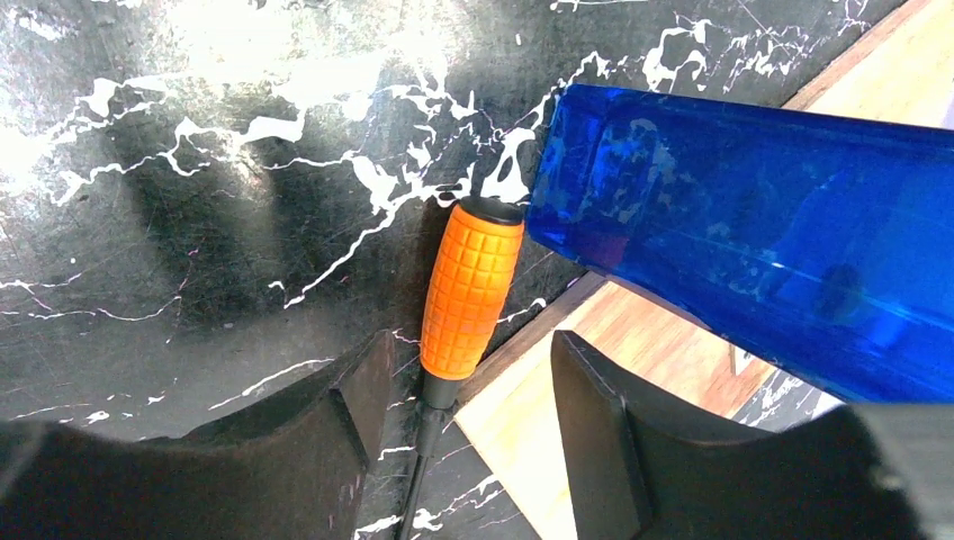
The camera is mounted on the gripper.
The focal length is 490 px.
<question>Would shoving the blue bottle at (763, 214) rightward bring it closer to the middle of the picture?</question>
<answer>no</answer>
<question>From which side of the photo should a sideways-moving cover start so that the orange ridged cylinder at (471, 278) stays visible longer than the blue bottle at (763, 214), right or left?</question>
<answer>right</answer>
